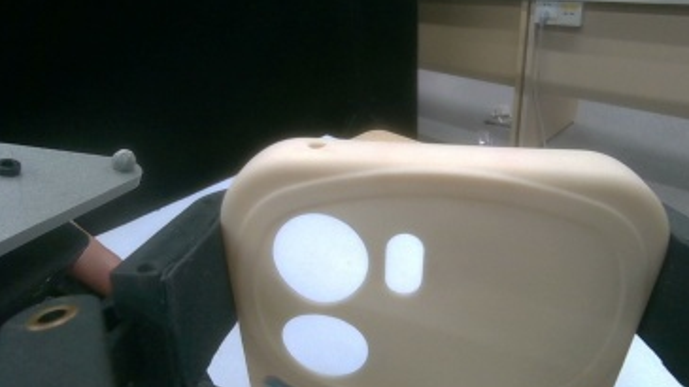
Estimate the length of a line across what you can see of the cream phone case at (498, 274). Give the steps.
Actual size ≈ 8.0 cm
Edges: (231, 268), (654, 278)
Size in the image = √((654 − 231)² + (278 − 268)²) = 423 px
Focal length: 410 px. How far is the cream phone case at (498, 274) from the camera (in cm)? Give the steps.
Distance = focal length × actual size / size in the image = 410 × 8.0 / 423 = 7.8 cm
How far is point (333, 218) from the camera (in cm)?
7.5
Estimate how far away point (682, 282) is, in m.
0.07
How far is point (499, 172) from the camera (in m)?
0.07
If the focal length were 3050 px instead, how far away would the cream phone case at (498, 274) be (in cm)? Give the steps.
Distance = focal length × actual size / size in the image = 3050 × 8.0 / 423 = 57.7 cm
